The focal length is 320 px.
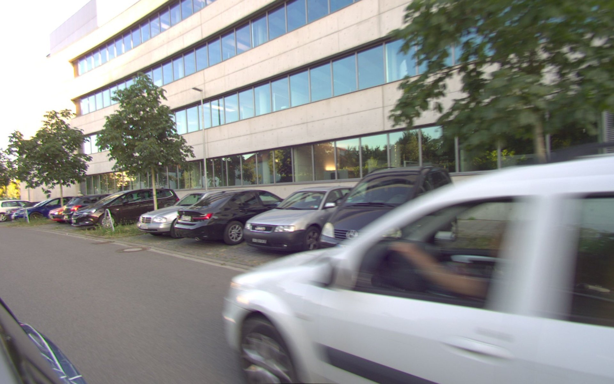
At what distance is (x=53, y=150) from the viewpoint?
16940mm

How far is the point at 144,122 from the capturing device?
1224 cm

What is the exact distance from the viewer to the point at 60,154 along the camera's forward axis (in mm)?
17399

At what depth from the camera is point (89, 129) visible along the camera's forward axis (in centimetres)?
2784

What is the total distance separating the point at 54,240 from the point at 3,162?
2057 centimetres

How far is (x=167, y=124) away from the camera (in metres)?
12.3

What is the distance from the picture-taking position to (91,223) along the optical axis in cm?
1315

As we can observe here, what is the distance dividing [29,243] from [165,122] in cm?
598

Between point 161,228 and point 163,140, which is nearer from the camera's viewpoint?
point 161,228

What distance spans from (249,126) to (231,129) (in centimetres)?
137

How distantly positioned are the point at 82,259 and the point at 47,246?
3495 mm

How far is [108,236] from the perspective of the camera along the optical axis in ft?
36.5

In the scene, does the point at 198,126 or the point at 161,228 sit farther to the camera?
the point at 198,126

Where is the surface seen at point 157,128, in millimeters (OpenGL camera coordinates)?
(-5510, 2314, -12104)

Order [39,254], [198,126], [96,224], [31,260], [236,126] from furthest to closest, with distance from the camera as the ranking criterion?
[198,126], [236,126], [96,224], [39,254], [31,260]

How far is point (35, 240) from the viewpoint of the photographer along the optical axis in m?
11.5

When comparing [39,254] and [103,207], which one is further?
[103,207]

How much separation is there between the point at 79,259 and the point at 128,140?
19.9 feet

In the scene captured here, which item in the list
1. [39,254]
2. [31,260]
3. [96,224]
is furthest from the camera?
[96,224]

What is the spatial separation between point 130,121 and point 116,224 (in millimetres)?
4634

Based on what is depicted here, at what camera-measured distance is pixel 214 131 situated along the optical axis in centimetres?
1873

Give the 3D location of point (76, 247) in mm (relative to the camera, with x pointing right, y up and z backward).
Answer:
(-6809, -1648, -9644)

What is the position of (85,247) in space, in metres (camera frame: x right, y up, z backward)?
(-6.39, -1.63, -9.41)
